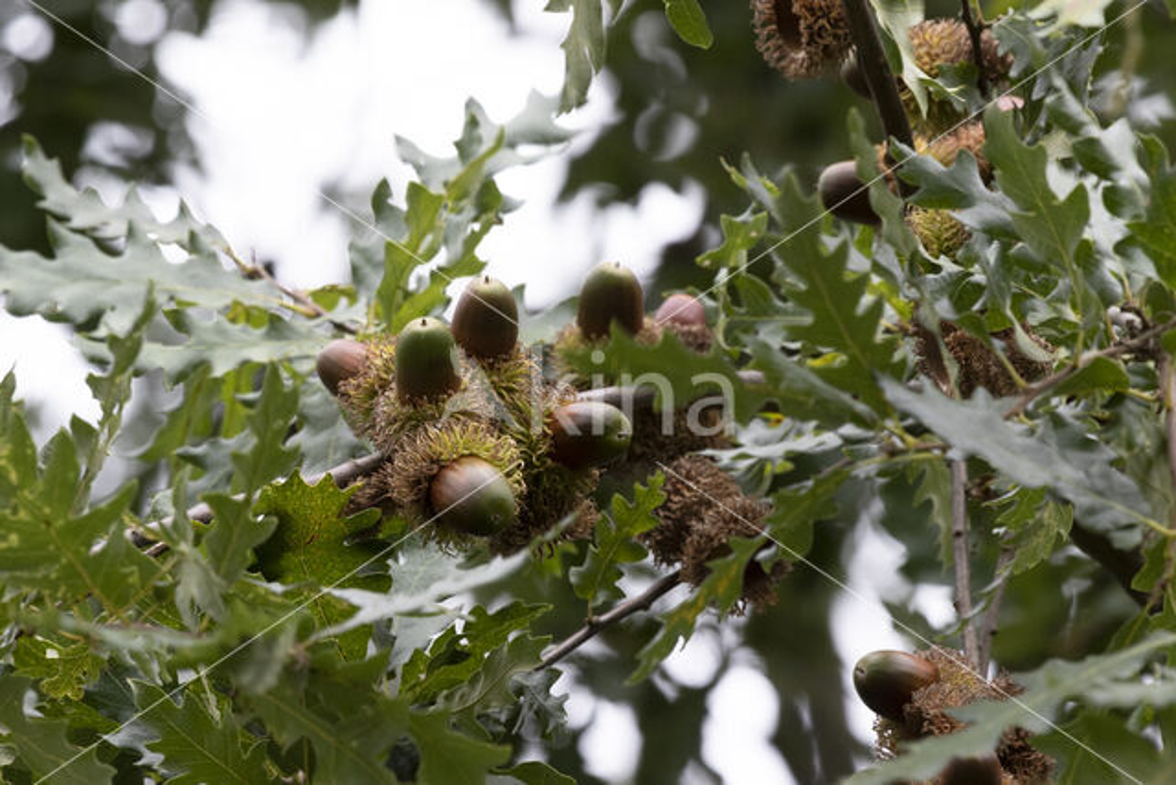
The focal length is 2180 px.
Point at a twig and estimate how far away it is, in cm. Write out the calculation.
Pixel: (963, 559)
Edges: (956, 460), (972, 666)
Apparent size = √((972 - 956)² + (666 - 460)²) = 207 px
True size ≈ 5.4 cm
Distance = focal length · true size / apparent size = 2180 · 5.4 / 207 = 56.9 cm
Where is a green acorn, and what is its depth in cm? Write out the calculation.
Pixel: (471, 497)
Edges: (432, 480), (515, 515)
Apparent size = √((515 - 432)² + (515 - 480)²) = 90 px
True size ≈ 2.1 cm
Distance = focal length · true size / apparent size = 2180 · 2.1 / 90 = 50.9 cm
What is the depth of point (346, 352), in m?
0.54
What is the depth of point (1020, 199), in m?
0.46
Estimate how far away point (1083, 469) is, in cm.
43.3
